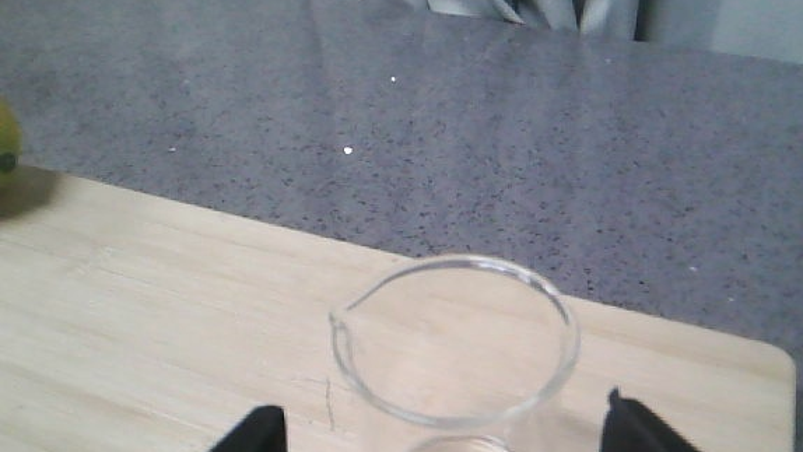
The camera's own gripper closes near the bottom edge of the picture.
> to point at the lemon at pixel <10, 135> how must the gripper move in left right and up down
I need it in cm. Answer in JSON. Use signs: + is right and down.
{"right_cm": -17.5, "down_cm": -2.2}
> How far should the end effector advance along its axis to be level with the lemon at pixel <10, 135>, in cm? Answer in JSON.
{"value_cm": 18.1}
